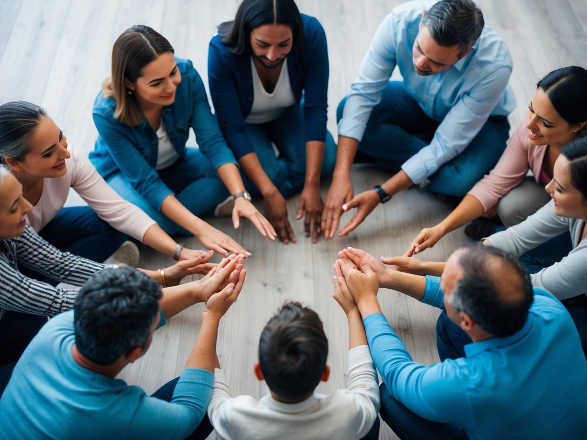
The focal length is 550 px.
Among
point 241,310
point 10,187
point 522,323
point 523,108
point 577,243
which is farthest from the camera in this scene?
point 523,108

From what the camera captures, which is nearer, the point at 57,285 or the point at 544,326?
the point at 544,326

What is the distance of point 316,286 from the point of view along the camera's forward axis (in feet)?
7.22

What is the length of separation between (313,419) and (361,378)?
0.25 meters

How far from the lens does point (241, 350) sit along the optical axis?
6.62 ft

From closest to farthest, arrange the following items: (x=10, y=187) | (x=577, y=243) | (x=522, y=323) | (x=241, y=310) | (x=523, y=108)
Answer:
(x=522, y=323)
(x=10, y=187)
(x=577, y=243)
(x=241, y=310)
(x=523, y=108)

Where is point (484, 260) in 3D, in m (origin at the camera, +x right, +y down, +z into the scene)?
(0.45, 0.10, 1.30)

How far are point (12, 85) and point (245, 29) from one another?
157 cm

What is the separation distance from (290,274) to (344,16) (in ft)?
5.97

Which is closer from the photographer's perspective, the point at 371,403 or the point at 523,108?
the point at 371,403

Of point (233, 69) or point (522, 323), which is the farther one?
point (233, 69)

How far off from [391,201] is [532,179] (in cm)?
61

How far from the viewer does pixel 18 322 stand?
179cm

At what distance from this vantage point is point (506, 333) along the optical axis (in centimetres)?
128

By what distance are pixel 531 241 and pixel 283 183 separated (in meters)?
1.06

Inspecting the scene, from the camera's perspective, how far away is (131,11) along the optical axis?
3.28m

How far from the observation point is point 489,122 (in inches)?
95.0

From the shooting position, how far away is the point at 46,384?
127cm

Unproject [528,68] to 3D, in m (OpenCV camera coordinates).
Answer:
(1.28, -0.83, 2.98)

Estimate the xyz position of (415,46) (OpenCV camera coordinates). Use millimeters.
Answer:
(453, -644, 2028)

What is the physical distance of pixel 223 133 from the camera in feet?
7.69

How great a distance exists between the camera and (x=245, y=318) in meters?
2.11

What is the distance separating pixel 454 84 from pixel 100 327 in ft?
5.37
